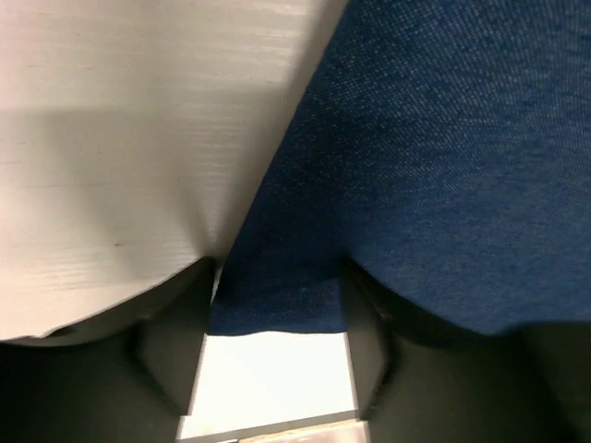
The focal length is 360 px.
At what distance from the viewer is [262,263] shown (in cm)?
14.0

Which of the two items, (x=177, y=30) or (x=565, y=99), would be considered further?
(x=565, y=99)

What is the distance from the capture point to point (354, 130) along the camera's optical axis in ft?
0.341

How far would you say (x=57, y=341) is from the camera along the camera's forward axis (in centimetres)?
6.3

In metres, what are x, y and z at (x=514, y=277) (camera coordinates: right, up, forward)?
(0.116, -0.027, 0.185)

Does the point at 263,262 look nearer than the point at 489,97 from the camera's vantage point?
No

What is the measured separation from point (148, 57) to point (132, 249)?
0.234 feet

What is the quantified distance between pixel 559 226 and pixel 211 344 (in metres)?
0.180

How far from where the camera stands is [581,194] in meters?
0.143

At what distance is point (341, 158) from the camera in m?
0.110

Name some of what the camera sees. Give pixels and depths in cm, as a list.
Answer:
- hem (278,315): 16.5 cm

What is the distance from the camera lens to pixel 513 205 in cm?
14.0

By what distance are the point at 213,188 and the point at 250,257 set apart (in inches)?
1.29

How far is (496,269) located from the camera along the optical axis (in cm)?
17.4

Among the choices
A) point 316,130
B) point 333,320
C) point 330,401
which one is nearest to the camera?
point 316,130

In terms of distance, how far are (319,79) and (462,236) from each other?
0.095 meters

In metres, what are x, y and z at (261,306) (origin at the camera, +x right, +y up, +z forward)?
(-0.012, -0.036, 0.158)

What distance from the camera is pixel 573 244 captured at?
0.171 meters
